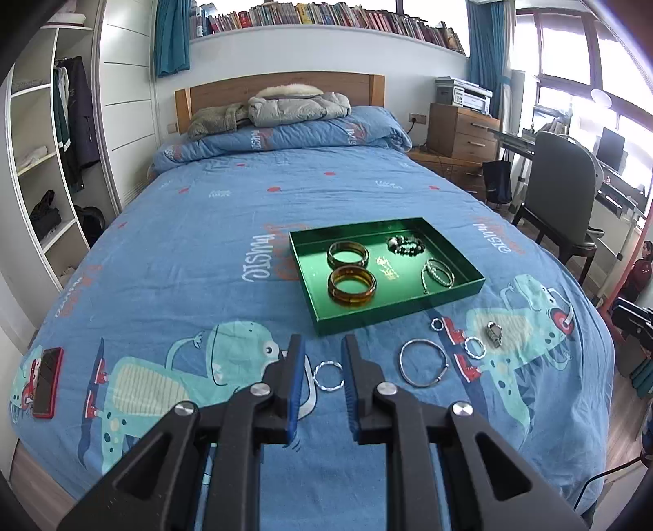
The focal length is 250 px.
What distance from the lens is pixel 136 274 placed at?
0.434 meters

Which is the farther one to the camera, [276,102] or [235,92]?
[235,92]

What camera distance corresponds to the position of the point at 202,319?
35.0 cm

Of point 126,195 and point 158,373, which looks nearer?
point 158,373

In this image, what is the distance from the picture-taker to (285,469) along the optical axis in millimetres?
204

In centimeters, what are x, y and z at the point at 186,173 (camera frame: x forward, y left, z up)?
(102.2, 67.0, 49.8)

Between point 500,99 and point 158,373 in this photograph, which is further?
point 500,99

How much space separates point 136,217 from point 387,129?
4.601 ft

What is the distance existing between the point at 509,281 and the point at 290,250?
1.485 ft

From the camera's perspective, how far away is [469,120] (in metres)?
1.392

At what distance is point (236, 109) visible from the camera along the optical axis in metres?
1.175

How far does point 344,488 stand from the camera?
18.8 centimetres

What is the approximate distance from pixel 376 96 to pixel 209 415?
6.805ft

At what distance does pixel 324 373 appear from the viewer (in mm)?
295

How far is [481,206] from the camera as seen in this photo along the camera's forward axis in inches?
28.56

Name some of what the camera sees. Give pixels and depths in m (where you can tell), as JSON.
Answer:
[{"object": "twisted silver ring", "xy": [329, 377]}, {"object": "green tray", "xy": [398, 306], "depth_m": 0.337}, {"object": "large silver bangle", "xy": [423, 362]}, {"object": "metal charm", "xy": [495, 334], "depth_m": 0.320}, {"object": "dark bead bracelet", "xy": [406, 245]}, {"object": "red phone", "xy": [48, 382]}]

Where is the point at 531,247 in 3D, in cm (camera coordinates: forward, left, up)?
(53.0, -59.8, 8.0)

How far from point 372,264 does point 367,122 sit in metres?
1.263
